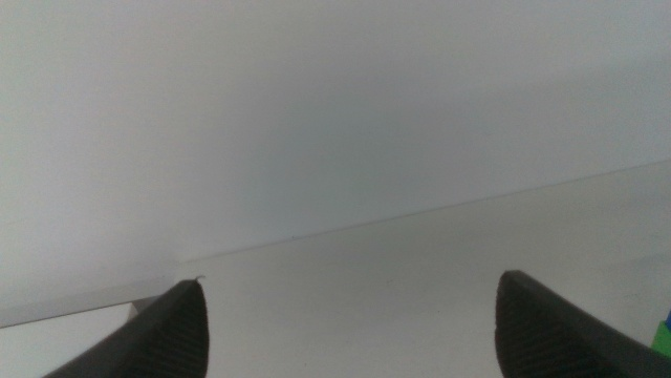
lens-to-point at (155, 93) distance (centimeters): 56.6
the point at (352, 310) depth value (centimeters): 59.4
depth of the point at (639, 98) (centimeters): 65.1
viewer distance to the point at (185, 142) (centimeters): 60.6
depth to the point at (514, 117) (centimeters): 64.3
the point at (492, 316) z distance from camera (centimeters): 55.1
